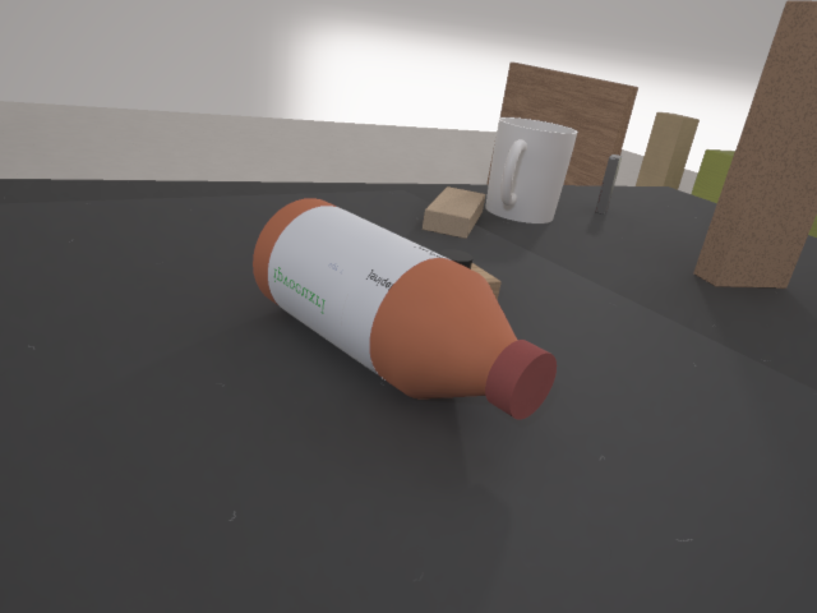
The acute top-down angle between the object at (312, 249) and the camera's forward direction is 47 degrees.
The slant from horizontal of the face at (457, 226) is 90 degrees.
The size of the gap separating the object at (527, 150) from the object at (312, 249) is 247 mm.
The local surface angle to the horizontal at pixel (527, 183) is 87 degrees.
